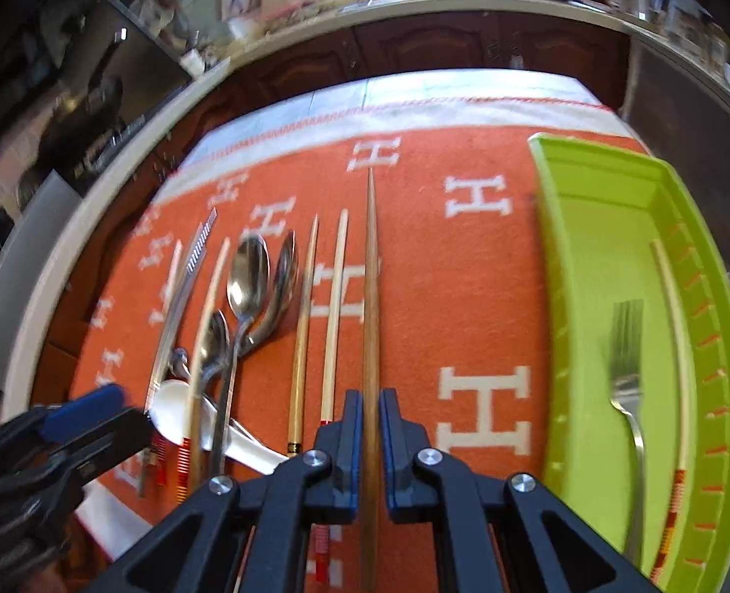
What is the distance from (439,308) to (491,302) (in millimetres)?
30

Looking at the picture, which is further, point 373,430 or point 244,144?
point 244,144

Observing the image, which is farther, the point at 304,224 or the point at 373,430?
the point at 304,224

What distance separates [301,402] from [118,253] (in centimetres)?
49.1

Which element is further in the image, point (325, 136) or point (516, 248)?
point (325, 136)

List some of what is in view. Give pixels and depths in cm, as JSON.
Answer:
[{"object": "green tray", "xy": [592, 200], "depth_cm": 16.9}, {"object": "orange cloth", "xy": [468, 284], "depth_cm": 16.8}, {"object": "brown wooden chopstick", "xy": [369, 294], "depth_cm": 16.1}, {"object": "fork", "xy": [627, 374], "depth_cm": 10.8}, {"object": "white ceramic spoon", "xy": [169, 414], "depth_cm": 16.0}]

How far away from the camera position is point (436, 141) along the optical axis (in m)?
0.248

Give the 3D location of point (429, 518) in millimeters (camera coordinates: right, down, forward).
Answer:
(17, 58, 63)

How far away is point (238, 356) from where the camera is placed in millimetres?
181

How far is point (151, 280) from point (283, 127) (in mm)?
262

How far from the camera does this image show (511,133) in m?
0.233

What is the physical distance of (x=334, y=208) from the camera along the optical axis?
9.21 inches

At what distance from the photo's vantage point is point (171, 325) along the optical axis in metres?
0.213

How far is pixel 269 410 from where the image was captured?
16.2 centimetres

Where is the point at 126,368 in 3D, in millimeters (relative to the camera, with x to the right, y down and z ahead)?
(-232, 65, 221)

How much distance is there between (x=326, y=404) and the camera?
0.508 ft

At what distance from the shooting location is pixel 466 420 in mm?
131

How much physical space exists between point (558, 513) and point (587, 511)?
86 millimetres
